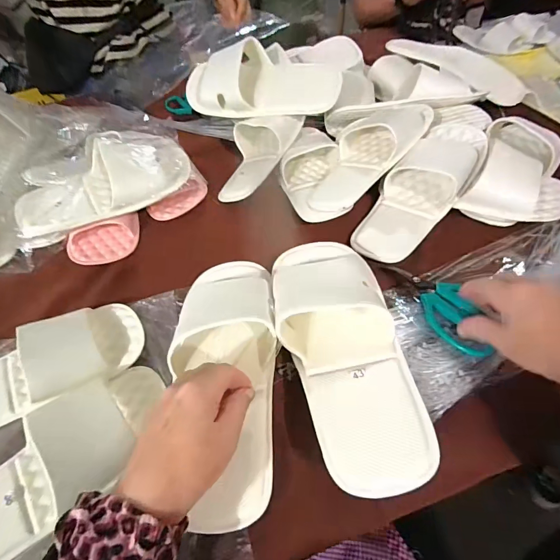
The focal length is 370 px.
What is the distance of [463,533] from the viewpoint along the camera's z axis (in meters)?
0.636

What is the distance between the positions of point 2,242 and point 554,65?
135.5 centimetres

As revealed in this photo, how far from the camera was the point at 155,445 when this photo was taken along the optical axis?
239 millimetres

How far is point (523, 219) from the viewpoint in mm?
464

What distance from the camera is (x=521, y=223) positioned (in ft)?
1.603

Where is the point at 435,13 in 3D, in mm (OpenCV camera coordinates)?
(539, -923, 1272)

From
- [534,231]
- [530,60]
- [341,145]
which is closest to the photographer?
[534,231]

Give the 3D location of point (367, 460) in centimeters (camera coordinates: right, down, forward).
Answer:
(6.7, 13.8, 28.1)

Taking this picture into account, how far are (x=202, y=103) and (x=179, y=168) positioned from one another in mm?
183

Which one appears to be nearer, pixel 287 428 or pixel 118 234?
pixel 287 428

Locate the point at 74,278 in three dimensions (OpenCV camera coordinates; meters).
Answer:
(-0.271, -0.002, 0.482)

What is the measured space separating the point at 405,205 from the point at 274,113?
26.4 centimetres

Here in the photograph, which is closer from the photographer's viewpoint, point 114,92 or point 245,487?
point 245,487

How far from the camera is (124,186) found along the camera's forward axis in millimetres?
481

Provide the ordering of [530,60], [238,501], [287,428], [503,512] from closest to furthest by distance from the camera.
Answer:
[238,501], [287,428], [503,512], [530,60]

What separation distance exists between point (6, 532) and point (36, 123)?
1.908 feet

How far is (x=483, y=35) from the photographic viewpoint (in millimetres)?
1113

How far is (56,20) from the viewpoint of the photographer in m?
0.775

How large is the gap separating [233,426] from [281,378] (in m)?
0.106

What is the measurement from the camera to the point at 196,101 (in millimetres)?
637

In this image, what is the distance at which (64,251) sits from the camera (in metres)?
0.513

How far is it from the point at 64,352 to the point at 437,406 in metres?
0.366

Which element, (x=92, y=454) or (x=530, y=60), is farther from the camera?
(x=530, y=60)
